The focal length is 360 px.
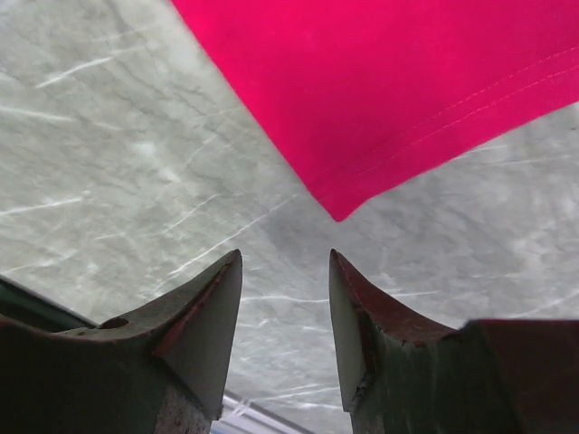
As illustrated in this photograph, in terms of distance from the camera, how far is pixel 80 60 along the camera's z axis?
0.12m

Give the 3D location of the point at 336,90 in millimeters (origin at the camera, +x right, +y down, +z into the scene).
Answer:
(14, -44, 126)

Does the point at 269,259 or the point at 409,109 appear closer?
the point at 409,109

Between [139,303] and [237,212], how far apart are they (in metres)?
0.10

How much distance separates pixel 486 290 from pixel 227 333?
159mm

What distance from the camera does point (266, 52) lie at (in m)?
0.12

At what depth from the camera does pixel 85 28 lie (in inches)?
4.42

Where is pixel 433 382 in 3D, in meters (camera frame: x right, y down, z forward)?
(0.017, 0.020, 0.043)

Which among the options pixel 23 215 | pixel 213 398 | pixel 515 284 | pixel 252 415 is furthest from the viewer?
pixel 252 415

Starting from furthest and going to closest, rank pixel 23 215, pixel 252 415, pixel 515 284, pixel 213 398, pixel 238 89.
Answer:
pixel 252 415 > pixel 515 284 > pixel 23 215 > pixel 238 89 > pixel 213 398

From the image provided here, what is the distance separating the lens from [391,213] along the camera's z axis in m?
0.17

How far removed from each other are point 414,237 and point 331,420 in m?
0.26

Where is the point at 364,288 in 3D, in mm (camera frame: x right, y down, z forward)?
(19, 21, 101)

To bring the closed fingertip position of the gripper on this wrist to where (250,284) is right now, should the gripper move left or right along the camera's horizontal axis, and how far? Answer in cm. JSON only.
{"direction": "left", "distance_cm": 2.1}

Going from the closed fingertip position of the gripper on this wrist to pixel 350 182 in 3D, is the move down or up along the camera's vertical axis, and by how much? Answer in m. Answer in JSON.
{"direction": "up", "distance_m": 0.033}

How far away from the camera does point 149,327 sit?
0.07 metres

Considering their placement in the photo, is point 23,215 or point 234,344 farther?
point 234,344

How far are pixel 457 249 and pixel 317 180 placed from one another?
0.09m

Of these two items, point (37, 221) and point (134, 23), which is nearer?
point (134, 23)

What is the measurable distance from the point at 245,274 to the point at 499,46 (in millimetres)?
151

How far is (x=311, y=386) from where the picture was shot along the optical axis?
0.29 m

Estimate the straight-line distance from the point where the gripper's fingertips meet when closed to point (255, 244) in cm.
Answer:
3.4

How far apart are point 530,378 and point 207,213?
0.488 ft

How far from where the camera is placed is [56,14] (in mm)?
109

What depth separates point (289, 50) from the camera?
0.12 metres

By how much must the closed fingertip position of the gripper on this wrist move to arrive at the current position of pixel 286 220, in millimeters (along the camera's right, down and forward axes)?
(0, -16, 19)

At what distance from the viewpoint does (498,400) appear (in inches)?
1.19
